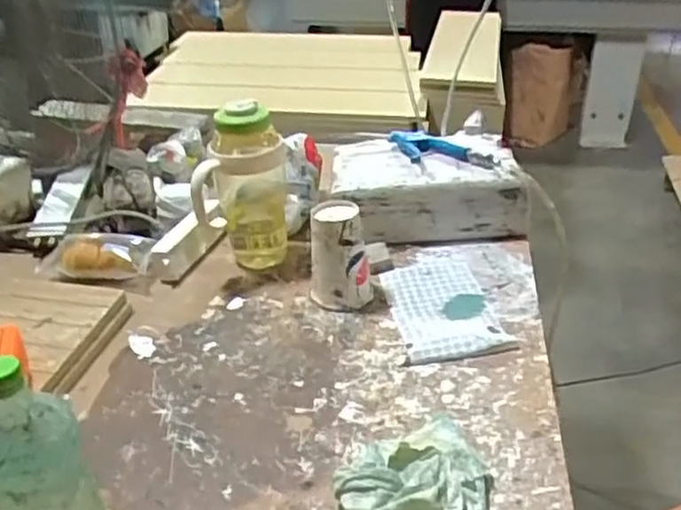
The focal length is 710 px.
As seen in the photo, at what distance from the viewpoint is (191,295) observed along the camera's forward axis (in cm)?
105.5

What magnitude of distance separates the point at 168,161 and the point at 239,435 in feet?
2.205

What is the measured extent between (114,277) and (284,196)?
0.285 meters

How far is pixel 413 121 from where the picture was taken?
2050 millimetres

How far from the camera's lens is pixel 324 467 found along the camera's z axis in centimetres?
70.9

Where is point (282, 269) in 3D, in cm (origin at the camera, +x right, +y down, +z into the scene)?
(-8.7, 2.2, 107.0)

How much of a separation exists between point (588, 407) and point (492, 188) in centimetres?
129.1

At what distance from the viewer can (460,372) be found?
807mm

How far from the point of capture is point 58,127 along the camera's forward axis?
1.433 metres

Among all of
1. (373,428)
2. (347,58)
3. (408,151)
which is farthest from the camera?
(347,58)

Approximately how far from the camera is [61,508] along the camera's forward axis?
0.588 meters

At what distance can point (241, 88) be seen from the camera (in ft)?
7.607

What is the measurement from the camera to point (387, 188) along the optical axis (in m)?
1.078

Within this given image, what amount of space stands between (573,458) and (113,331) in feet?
5.325

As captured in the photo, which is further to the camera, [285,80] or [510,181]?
[285,80]

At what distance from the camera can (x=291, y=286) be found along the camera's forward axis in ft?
3.410

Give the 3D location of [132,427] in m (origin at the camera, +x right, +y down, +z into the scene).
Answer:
(-0.229, 0.190, 0.782)

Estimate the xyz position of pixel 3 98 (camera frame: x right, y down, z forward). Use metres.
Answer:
(-0.623, -0.290, 1.316)

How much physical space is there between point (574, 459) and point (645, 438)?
10.01 inches

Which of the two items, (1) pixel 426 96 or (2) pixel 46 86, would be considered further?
(1) pixel 426 96

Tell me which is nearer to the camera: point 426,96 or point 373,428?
point 373,428

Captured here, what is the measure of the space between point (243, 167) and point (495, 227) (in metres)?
0.383

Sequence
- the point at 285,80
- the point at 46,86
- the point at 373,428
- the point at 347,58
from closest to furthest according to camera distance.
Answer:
the point at 373,428
the point at 46,86
the point at 285,80
the point at 347,58
